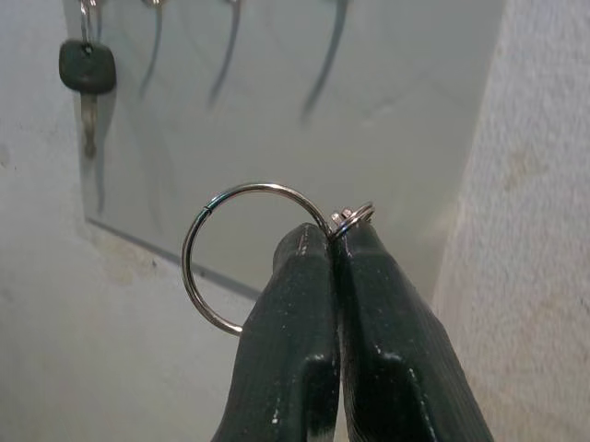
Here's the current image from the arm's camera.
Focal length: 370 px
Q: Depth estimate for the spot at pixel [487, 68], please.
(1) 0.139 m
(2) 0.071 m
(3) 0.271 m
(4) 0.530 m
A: (1)
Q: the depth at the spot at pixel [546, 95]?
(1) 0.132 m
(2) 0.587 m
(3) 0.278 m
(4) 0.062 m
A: (1)
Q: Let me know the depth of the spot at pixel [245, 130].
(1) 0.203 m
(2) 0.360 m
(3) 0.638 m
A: (1)
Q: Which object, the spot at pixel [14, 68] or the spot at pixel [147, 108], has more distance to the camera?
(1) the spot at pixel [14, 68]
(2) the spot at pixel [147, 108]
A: (1)
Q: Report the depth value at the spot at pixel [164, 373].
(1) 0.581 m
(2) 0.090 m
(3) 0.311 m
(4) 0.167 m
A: (3)
